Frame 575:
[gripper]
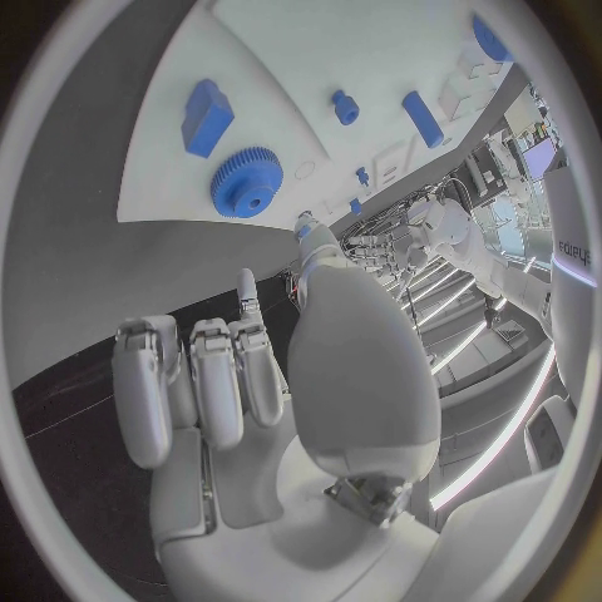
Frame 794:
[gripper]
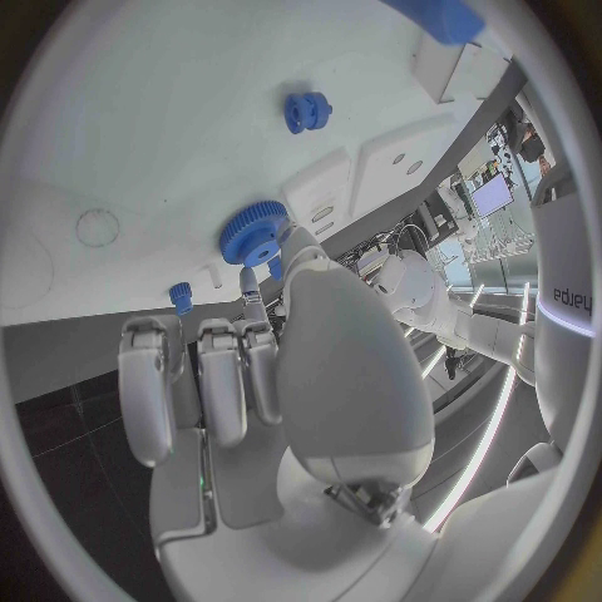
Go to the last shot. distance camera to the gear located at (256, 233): 118 mm
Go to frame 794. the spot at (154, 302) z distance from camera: 139 mm
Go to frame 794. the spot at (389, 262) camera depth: 245 mm
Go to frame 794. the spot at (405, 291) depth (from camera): 240 mm
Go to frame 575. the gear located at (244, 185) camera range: 109 mm
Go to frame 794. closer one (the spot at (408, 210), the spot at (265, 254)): the spot at (265, 254)
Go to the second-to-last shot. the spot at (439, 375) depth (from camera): 2595 mm
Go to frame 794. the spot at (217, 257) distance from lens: 144 mm
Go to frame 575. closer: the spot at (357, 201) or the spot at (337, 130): the spot at (337, 130)
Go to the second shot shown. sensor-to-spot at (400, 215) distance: 407 mm
